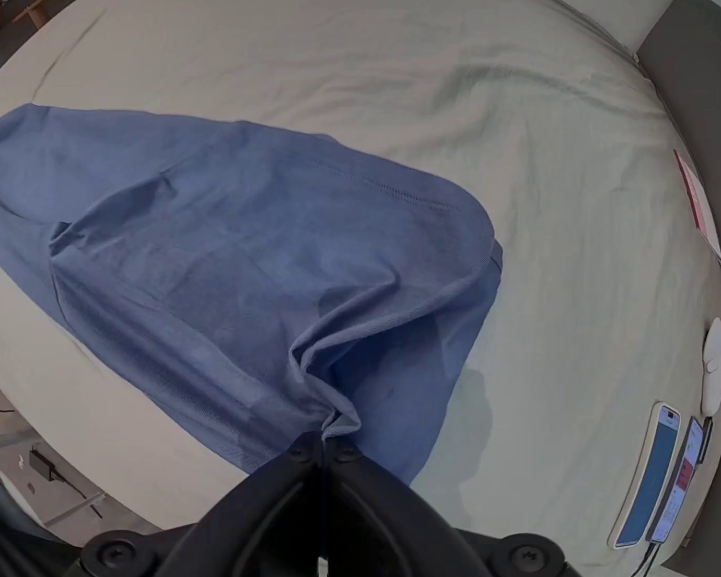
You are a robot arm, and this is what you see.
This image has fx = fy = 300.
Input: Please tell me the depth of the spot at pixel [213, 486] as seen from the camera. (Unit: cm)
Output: Somewhere near 13 cm.
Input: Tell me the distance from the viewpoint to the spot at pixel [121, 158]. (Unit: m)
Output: Close to 0.18 m.
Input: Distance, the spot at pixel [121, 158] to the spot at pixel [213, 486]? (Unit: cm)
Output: Straight line: 26 cm.
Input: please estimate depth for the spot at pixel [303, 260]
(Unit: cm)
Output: The camera is 17 cm from the spot at pixel [303, 260].
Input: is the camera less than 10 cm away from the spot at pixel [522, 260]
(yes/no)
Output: no
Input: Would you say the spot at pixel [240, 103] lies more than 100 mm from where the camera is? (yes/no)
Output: yes
